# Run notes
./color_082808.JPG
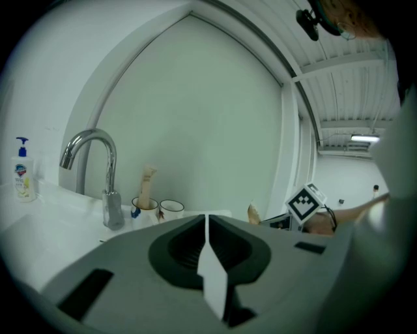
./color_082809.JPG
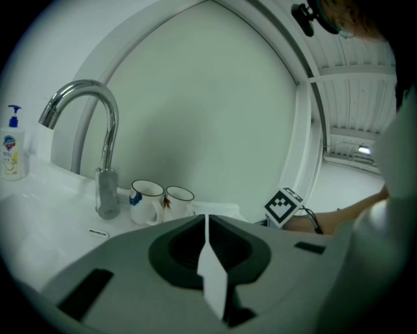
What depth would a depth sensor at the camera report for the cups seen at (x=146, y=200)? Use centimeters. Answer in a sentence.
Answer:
That's 17.6 centimetres.
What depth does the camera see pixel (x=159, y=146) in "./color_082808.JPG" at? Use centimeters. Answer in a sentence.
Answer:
It's about 43.8 centimetres away.
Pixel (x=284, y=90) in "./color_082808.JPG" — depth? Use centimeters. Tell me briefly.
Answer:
Close to 101.6 centimetres.
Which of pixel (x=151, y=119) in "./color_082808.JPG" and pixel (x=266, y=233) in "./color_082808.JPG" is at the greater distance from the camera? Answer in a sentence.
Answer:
It's pixel (x=151, y=119) in "./color_082808.JPG".
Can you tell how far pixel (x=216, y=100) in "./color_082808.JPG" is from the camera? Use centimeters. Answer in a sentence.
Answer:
I'd say 56.6 centimetres.
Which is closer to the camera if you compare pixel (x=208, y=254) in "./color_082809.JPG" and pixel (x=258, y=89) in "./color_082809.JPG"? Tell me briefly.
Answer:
Looks like pixel (x=208, y=254) in "./color_082809.JPG".
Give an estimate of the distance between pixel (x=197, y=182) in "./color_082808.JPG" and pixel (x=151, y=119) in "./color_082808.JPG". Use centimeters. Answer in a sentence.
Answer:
My estimate is 40.8 centimetres.
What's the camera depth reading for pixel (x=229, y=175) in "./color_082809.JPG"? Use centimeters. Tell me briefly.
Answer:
Estimated at 58.5 centimetres.
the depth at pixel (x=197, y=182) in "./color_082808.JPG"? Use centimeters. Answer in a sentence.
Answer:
The depth is 54.9 centimetres.
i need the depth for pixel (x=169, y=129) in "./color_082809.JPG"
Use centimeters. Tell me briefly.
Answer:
38.6 centimetres or so.
